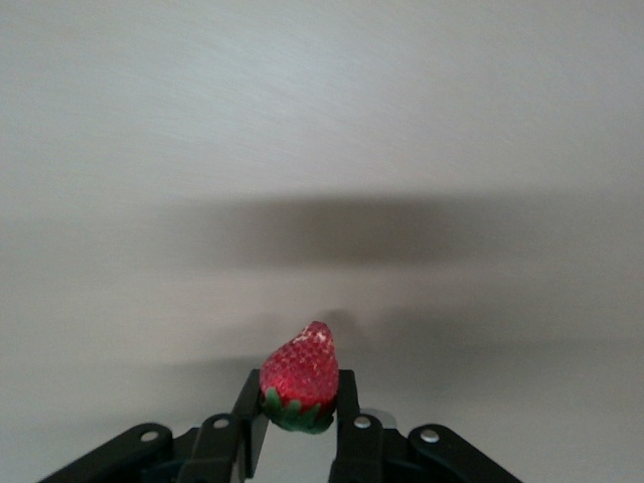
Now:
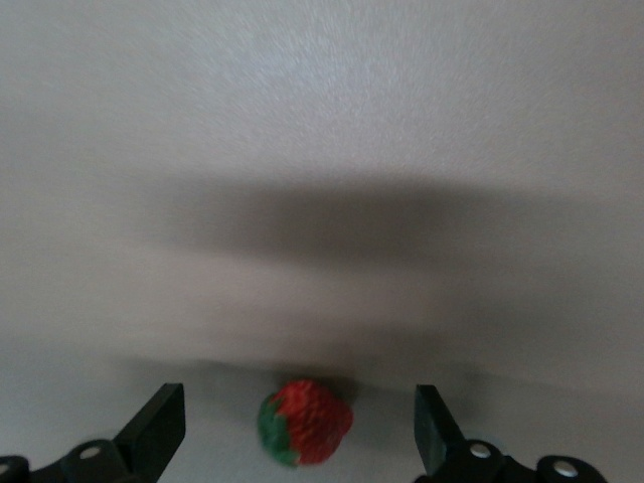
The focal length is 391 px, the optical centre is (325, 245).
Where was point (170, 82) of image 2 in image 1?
[61, 45]
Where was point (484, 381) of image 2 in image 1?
[418, 266]
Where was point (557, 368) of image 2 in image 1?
[482, 237]
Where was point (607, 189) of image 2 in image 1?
[474, 53]
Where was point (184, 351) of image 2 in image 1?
[135, 300]
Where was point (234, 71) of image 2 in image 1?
[115, 23]
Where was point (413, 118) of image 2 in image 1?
[282, 28]
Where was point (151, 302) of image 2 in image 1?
[94, 258]
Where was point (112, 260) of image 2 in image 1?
[49, 226]
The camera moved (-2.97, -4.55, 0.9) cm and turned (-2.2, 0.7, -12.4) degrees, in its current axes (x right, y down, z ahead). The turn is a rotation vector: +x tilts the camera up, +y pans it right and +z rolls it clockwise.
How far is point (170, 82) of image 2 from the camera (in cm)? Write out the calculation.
Same point in image 1: (61, 45)
Lens distortion: small
With the camera's turn undone = (61, 45) rotated by (2.2, -0.7, 12.4) degrees = (100, -31)
Shift in y = -31 - 82 = -113 px
Pixels from centre = -31 - 245 = -276 px
Depth = (focal length * move down - pixels from centre * move ahead) / shift = (391 * (-4.55) - (-276) * 0.9) / (-113) = (-1779.05 - (-248.4)) / (-113) = -1530.65 / (-113) = 13.5 cm
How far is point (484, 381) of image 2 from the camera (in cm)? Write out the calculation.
Same point in image 1: (418, 266)
Lens distortion: small
With the camera's turn undone = (418, 266) rotated by (2.2, -0.7, 12.4) degrees = (408, 270)
Shift in y = 270 - 381 = -111 px
Pixels from centre = 270 - 245 = 25 px
Depth = (focal length * move down - pixels from centre * move ahead) / shift = (391 * (-4.55) - 25 * 0.9) / (-111) = (-1779.05 - 22.5) / (-111) = -1801.55 / (-111) = 16.2 cm
